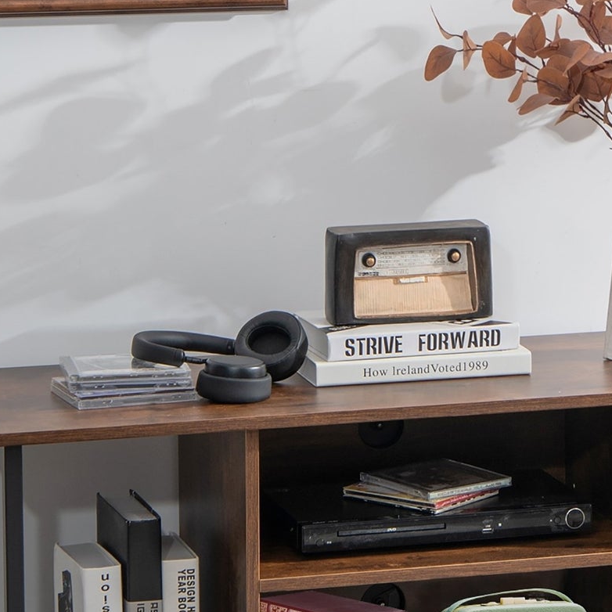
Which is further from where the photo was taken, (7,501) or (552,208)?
(552,208)

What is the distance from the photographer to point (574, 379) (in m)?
4.60

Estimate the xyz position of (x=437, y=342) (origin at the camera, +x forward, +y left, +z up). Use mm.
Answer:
(4629, -195, -54)

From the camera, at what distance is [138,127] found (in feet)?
16.1

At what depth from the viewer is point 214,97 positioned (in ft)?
16.3

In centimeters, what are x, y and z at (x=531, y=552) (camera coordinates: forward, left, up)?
(461, -34, -37)

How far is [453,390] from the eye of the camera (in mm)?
4514

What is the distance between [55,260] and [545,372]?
0.80 metres

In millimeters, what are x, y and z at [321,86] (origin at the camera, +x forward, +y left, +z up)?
(5033, -25, 353)

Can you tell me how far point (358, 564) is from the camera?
4.49m

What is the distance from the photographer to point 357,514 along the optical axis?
4.63 meters

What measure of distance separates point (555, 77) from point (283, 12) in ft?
1.58

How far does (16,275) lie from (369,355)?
2.08 ft

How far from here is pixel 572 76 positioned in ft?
15.6

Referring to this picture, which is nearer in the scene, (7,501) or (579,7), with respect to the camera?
(7,501)

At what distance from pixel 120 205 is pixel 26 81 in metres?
0.26

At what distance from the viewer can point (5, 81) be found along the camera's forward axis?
4810mm

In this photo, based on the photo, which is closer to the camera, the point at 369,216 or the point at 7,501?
the point at 7,501

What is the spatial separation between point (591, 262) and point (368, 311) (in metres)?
0.74

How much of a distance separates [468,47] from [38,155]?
2.28 feet

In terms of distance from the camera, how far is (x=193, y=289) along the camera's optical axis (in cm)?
503
